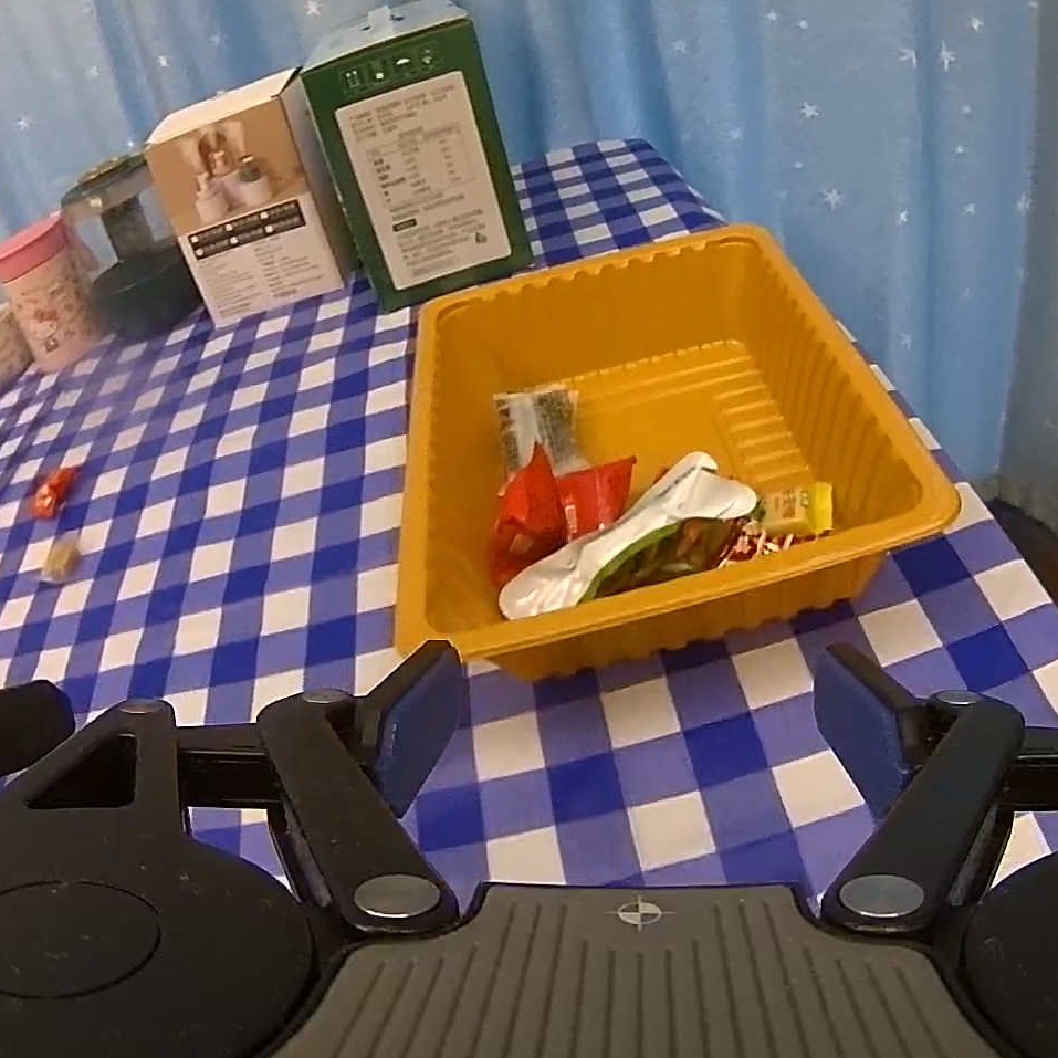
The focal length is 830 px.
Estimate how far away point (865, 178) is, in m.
0.886
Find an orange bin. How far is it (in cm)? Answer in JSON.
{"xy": [698, 341], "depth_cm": 50.4}
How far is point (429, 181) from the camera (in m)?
0.560
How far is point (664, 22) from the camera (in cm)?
78.8
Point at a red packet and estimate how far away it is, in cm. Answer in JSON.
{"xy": [594, 495], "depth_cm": 37.3}
